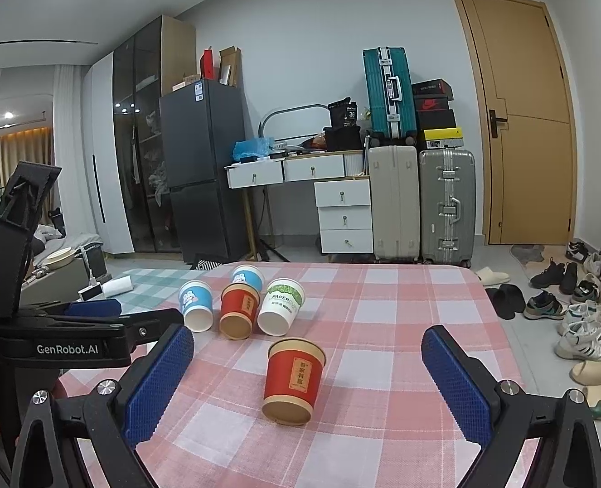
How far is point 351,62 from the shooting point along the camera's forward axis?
1.895 meters

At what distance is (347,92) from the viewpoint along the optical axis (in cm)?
198.0

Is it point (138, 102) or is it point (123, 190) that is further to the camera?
point (123, 190)

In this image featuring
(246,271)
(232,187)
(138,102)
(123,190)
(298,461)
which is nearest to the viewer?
(298,461)

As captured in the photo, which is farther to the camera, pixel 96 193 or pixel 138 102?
pixel 96 193

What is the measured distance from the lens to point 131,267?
7.768 ft

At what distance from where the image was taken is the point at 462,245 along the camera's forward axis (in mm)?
1556

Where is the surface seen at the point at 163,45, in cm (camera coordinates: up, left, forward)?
(185.7, 128.0, 186.2)

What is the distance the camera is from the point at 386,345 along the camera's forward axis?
1.266ft

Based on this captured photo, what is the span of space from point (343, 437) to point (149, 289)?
910 millimetres

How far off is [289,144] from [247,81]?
0.783 metres

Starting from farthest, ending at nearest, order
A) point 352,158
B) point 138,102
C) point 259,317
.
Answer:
point 138,102
point 352,158
point 259,317

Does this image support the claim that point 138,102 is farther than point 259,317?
Yes

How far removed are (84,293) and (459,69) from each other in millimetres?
2640

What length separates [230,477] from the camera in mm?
199

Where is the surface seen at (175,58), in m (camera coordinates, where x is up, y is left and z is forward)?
(1.768, 1.196, 2.019)

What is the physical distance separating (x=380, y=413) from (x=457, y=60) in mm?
2466

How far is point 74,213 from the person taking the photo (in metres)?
2.420

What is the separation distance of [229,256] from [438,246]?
5.007 ft

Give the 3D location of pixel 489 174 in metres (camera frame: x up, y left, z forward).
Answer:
(0.578, -1.535, 1.833)

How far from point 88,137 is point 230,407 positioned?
3502 millimetres

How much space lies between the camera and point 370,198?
169.9 centimetres

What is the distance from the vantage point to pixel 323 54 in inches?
76.02
